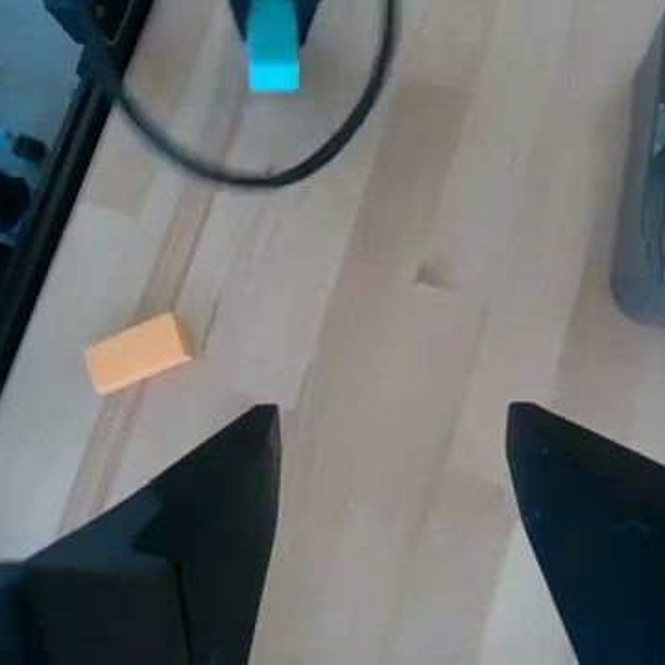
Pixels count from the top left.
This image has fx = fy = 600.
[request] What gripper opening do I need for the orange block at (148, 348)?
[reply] About 1.3 inches.
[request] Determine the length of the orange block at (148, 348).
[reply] About 2.7 inches.
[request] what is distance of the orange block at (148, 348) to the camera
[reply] About 14.6 inches.
